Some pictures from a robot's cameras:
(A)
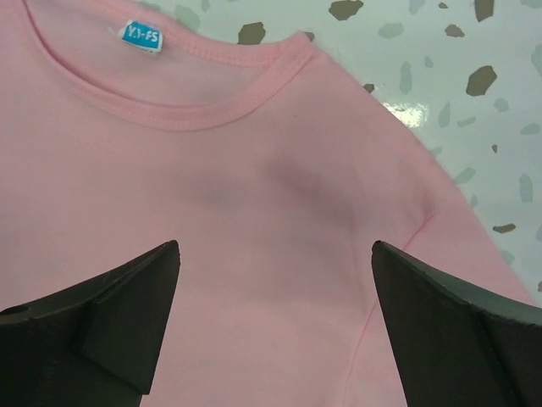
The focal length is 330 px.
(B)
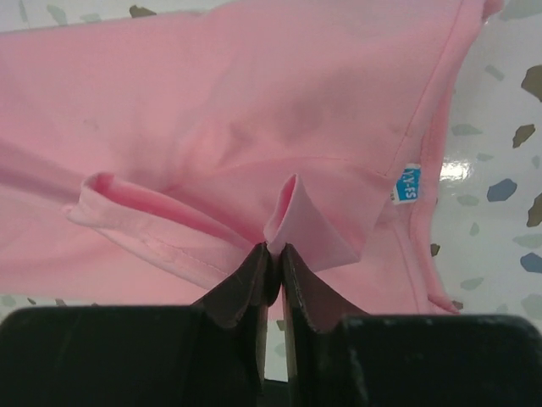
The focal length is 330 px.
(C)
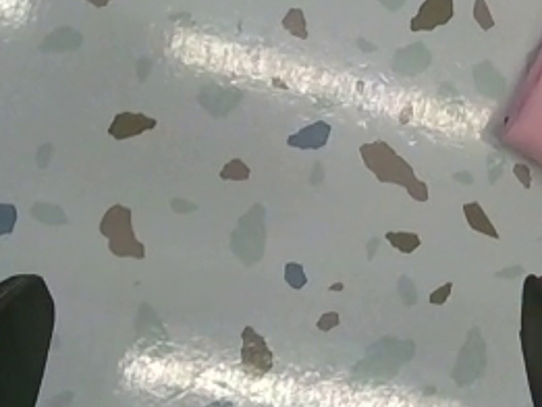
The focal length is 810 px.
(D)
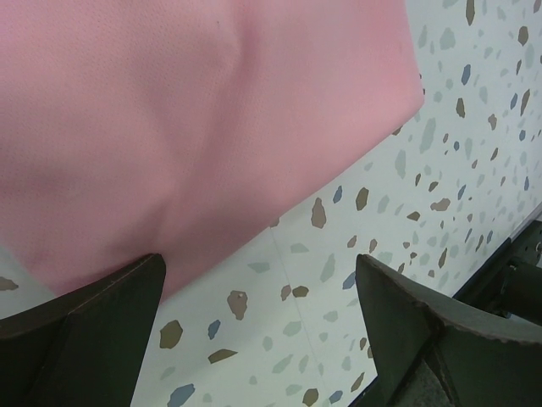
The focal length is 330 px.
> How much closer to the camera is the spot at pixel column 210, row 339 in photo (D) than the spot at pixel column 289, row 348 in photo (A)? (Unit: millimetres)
67 millimeters
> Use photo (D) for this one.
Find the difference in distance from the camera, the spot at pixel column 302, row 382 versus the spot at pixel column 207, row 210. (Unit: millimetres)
88 millimeters
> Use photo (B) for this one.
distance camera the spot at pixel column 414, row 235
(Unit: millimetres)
208 millimeters
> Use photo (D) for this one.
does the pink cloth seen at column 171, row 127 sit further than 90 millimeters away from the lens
Yes
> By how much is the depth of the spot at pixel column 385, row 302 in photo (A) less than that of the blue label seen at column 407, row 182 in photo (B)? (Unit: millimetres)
65 millimeters
